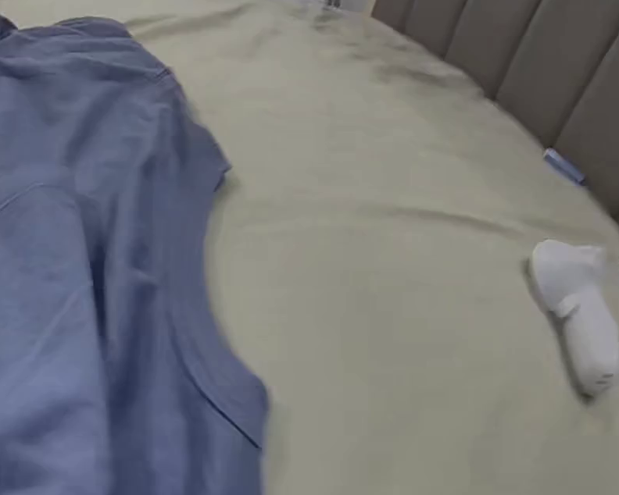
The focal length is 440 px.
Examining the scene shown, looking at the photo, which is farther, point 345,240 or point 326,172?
point 326,172

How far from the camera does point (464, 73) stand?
825 millimetres

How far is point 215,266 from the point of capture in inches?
7.97

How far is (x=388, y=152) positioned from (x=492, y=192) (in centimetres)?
11.1

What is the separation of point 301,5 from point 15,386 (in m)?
0.979

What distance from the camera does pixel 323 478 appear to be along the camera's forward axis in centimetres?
14.0

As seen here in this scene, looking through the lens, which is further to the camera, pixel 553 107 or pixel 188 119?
pixel 553 107

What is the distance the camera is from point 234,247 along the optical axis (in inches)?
8.54

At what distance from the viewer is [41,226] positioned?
0.534 feet

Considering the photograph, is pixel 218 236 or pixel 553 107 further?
pixel 553 107

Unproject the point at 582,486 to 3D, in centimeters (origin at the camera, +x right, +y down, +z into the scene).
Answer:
(15.1, 10.9, 18.6)

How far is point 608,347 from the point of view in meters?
0.241

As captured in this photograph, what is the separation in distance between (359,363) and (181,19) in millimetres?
530

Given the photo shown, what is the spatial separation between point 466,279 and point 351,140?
15.4 cm

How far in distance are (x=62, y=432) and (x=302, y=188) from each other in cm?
20.7

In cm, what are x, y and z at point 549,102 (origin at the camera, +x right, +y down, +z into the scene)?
(39.5, -26.1, 67.2)

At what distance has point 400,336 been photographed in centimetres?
21.1

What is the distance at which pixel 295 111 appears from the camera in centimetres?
37.7

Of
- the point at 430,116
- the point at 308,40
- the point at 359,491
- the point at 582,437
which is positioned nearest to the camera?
the point at 359,491

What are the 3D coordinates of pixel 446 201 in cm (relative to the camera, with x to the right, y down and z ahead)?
(10.7, -3.9, 34.6)

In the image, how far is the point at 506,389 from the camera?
213 mm

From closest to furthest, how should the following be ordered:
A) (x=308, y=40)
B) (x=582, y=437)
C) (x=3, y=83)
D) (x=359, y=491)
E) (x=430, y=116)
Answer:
(x=359, y=491) → (x=582, y=437) → (x=3, y=83) → (x=430, y=116) → (x=308, y=40)

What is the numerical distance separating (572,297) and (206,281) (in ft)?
0.818
